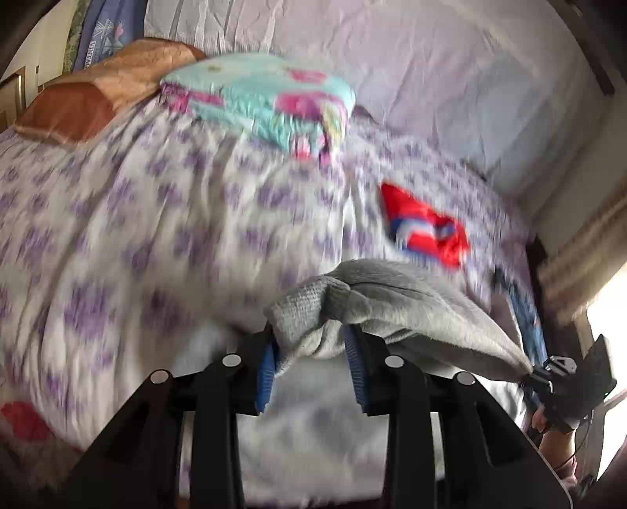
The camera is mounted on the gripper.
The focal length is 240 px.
Tell me whether point x=245, y=133 is closer to the camera than point x=365, y=170.
Yes.

Estimate depth: point x=168, y=189. [cm] Tell me briefly.
Roughly 29.3 centimeters from the viewpoint.

I need to know which is nearer the camera, point x=301, y=367 or point x=378, y=120. Answer in a sentence.
It looks like point x=301, y=367 is nearer.

Distance from camera to point x=242, y=283: does it exceed 40 centimeters?
No.

I want to know how far point x=378, y=120 is from point x=280, y=103. [cm] Answer in a sentence.
The distance is about 49.6 centimeters.

In three-dimensional space, how far apart are point x=365, y=170 and point x=245, y=133? [cm] Tell me briefly.
About 31.3 centimeters apart.

In this picture, how far from the camera is point x=280, y=103? [cm] Answer in a sentence.
I'd estimate 40.6 centimeters.

